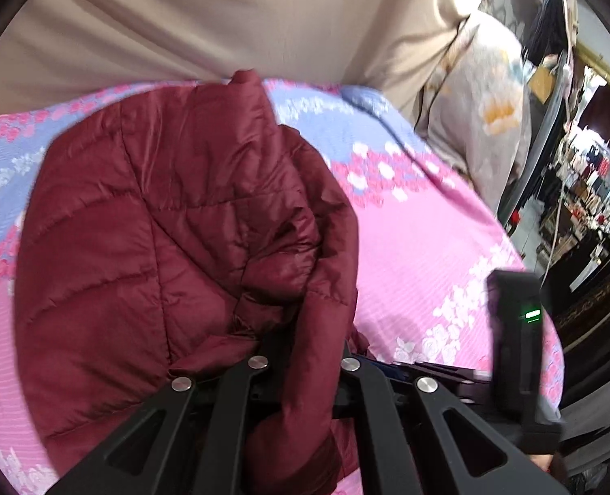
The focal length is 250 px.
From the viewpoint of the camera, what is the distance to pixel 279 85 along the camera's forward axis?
0.50 meters

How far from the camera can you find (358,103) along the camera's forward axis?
54.6 centimetres

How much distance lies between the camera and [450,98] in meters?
0.52

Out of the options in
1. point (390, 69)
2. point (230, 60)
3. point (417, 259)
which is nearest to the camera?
point (417, 259)

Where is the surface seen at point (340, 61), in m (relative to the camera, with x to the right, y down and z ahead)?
(0.090, -0.482, 0.509)

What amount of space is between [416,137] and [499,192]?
0.904 feet

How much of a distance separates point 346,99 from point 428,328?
57.6cm

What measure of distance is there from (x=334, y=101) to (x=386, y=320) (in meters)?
0.52

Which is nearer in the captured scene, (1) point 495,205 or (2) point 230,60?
(2) point 230,60

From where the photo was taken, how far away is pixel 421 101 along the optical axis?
596 millimetres

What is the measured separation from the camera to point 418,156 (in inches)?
20.35

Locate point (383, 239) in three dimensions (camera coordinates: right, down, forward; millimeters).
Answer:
(109, -11, 334)

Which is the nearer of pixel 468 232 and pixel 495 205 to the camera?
pixel 468 232

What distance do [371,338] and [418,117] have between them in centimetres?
69.1

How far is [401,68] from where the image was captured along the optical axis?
492 millimetres

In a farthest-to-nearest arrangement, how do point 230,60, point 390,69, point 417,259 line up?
point 390,69 > point 230,60 > point 417,259

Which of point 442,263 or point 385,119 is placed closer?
point 442,263

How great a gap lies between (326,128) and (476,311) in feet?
1.39

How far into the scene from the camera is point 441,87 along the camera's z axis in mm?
531

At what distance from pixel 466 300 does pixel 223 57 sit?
2.053ft

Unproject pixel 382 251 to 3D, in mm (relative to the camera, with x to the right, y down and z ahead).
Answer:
(101, 5, 318)

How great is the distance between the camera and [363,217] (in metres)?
0.35

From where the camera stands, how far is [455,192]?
485 mm
